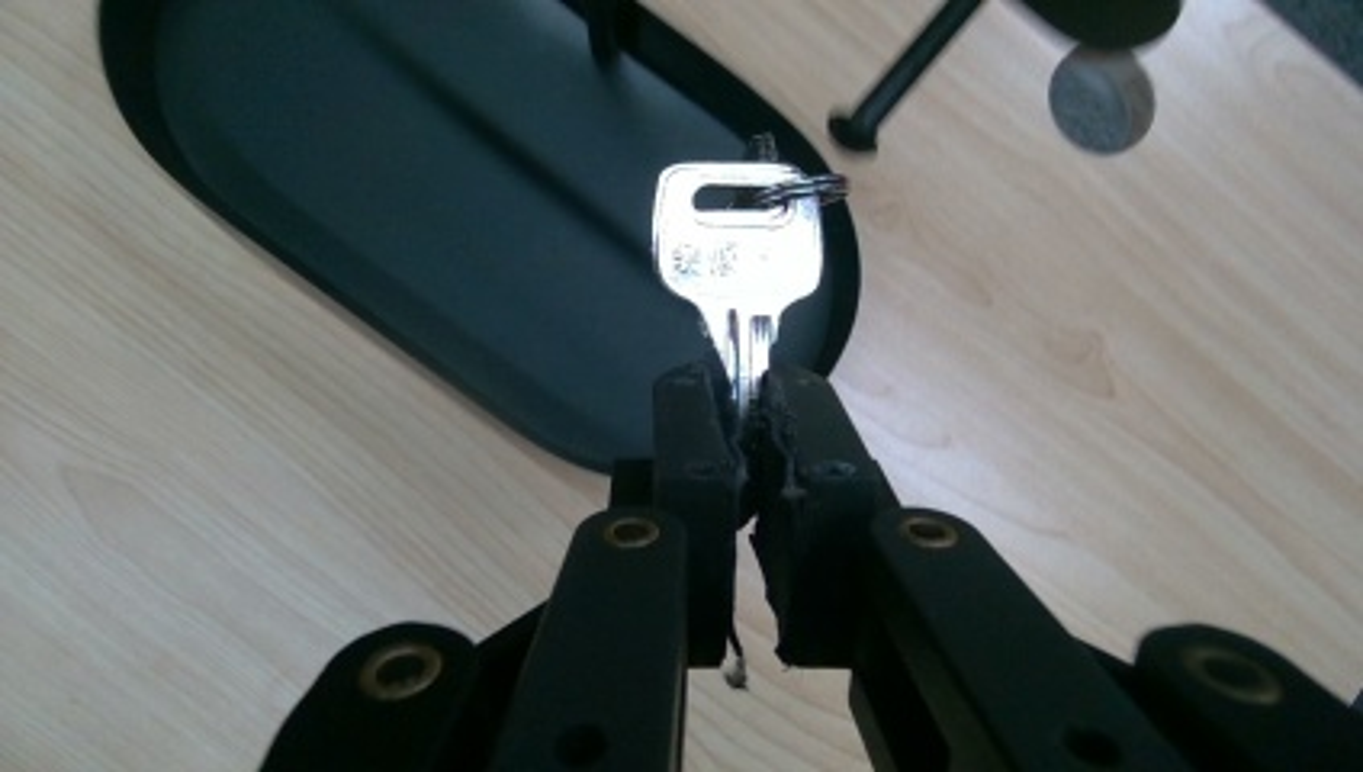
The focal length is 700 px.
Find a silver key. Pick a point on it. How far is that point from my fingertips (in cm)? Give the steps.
Where the fingertips would meet: at (735, 426), depth ~ 11.2 cm
Silver key: at (734, 255), depth ~ 10.4 cm
Forward = object depth - fingertip depth = 10.4 - 11.2 = -0.8 cm
Right of the fingertips ~ -0.1 cm
Down from the fingertips ~ -2.6 cm
Total distance = sqrt(forward**2 + right**2 + down**2) = sqrt((-0.8)**2 + (-0.1)**2 + (-2.6)**2) = 2.7 cm
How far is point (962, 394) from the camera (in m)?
0.292
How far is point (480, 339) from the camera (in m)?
0.272
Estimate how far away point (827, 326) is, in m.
0.286
